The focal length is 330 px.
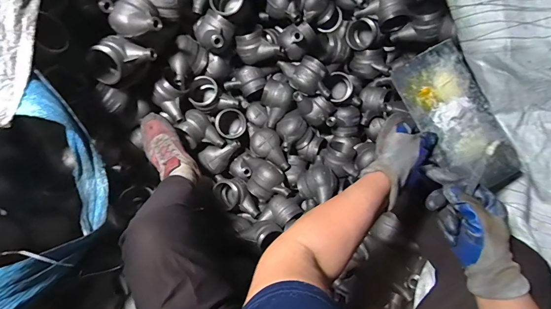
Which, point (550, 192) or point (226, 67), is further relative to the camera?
point (226, 67)

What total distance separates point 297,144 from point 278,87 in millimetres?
169

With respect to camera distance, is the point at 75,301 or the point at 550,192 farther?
the point at 75,301

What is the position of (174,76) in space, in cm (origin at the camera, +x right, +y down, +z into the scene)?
(-23.8, -18.5, 77.2)

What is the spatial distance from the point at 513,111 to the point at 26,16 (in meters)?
0.82

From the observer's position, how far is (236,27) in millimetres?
801

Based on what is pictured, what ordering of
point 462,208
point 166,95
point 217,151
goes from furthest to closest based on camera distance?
point 217,151
point 166,95
point 462,208

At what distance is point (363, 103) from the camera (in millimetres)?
919

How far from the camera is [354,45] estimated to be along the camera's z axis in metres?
0.90

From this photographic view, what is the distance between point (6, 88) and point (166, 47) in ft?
1.15

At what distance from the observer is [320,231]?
1.264 ft

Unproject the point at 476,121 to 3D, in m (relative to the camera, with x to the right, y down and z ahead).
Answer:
(0.317, -0.052, 0.518)

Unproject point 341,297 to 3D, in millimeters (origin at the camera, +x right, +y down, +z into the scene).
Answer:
(133, 288, 662)

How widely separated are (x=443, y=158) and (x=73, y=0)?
28.58 inches

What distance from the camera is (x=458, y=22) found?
0.62m

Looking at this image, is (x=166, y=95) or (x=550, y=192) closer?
(x=550, y=192)

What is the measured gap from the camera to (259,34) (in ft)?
2.69

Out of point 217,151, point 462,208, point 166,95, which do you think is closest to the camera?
point 462,208

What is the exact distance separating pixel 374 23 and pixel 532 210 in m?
0.53

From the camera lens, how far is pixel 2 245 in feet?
1.83

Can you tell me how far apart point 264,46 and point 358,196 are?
0.54 meters

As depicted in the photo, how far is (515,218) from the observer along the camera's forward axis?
529 millimetres

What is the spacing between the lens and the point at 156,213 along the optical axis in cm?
42.5
